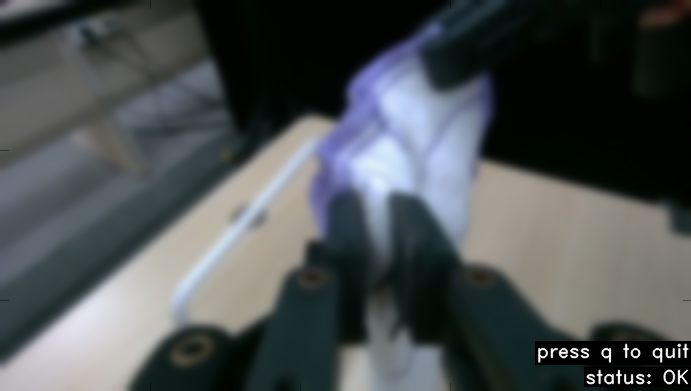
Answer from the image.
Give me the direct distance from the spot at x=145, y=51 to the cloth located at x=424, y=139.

Approximately 1634 mm

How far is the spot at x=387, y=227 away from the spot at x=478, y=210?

Approximately 383 mm

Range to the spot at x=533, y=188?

Approximately 468 mm

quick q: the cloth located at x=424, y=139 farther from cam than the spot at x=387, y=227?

Yes

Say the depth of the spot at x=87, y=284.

Approximately 1175 mm

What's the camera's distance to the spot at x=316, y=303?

Approximately 61 mm

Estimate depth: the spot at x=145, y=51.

Approximately 1422 mm

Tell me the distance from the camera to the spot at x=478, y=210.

Approximately 448 mm

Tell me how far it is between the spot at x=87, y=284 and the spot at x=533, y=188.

Approximately 1356 mm

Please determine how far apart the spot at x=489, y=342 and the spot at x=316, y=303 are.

Approximately 28 mm

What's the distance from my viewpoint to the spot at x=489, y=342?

Approximately 52 mm

